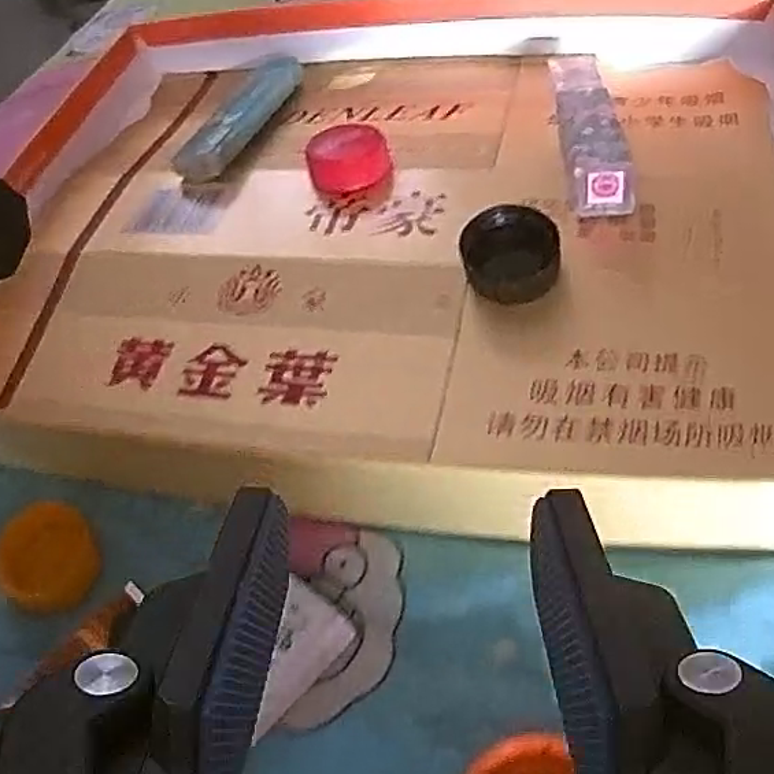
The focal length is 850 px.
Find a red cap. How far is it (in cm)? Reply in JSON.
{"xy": [351, 155], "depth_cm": 29.2}
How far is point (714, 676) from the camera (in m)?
0.076
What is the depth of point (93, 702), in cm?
7.2
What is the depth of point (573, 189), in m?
0.265
